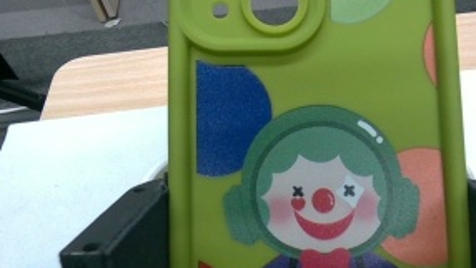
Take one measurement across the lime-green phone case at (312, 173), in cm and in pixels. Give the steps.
Physical size ≈ 7.5 cm
Edge pixels: (170, 173), (465, 173)
Size in the image = 465 − 170 = 295 px
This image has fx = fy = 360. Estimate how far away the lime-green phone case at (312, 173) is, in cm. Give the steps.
Depth = focal length × physical size / size in the image = 360 × 7.5 / 295 = 9.2 cm
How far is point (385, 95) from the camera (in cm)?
9.3
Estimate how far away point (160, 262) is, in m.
0.084
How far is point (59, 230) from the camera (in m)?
0.201
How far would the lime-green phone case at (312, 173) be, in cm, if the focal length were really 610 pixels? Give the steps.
Depth = focal length × physical size / size in the image = 610 × 7.5 / 295 = 15.5 cm
